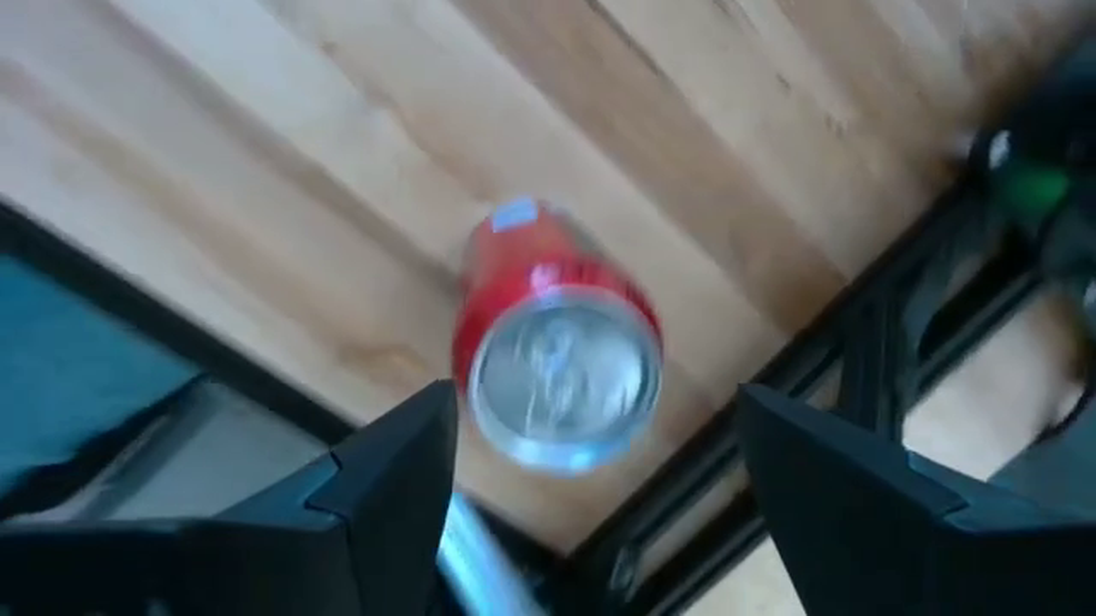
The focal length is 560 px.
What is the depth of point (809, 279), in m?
0.29
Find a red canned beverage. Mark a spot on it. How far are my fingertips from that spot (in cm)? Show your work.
Where the fingertips would meet: at (611, 404), depth ≈ 10.9 cm
Red canned beverage: at (557, 341), depth ≈ 15.2 cm
Forward = object depth − fingertip depth = 15.2 − 10.9 = 4.3 cm
Right of the fingertips ≈ -1.0 cm
Down from the fingertips ≈ -1.0 cm
Distance = √(forward² + right² + down²) = √(4.3² + (-1.0)² + (-1.0)²) = 4.5 cm
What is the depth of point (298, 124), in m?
0.23
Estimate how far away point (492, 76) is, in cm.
23.8
